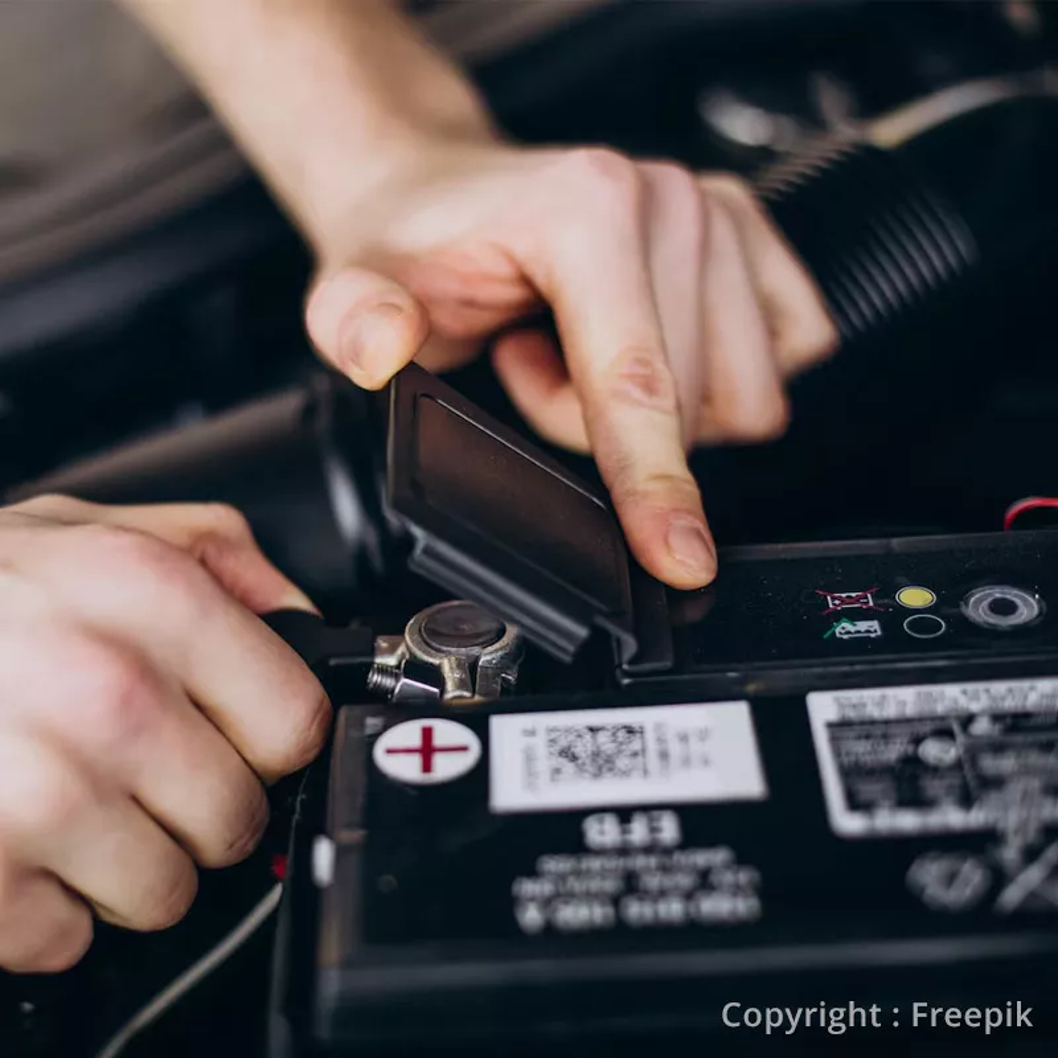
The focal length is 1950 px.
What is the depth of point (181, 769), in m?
0.383
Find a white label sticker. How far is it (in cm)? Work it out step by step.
Location: (624, 758)
Opposite edges: (489, 763), (757, 750)
Apparent size = √((757 - 489)² + (763 - 750)²) = 268 px
True size ≈ 4.8 cm
Distance from the camera = focal length × true size / apparent size = 1950 × 4.8 / 268 = 34.9 cm
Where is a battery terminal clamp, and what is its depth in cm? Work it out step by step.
Location: (447, 656)
Opposite edges: (370, 669), (523, 644)
Apparent size = √((523 - 370)² + (669 - 644)²) = 155 px
True size ≈ 3.0 cm
Distance from the camera = focal length × true size / apparent size = 1950 × 3.0 / 155 = 37.7 cm
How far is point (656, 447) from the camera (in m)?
0.427
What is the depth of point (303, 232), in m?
0.571
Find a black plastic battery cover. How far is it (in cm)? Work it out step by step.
Location: (516, 528)
Opposite edges: (392, 411), (664, 668)
Apparent size = √((664 - 392)² + (668 - 411)²) = 374 px
True size ≈ 7.1 cm
Distance from the camera = focal length × true size / apparent size = 1950 × 7.1 / 374 = 37.0 cm
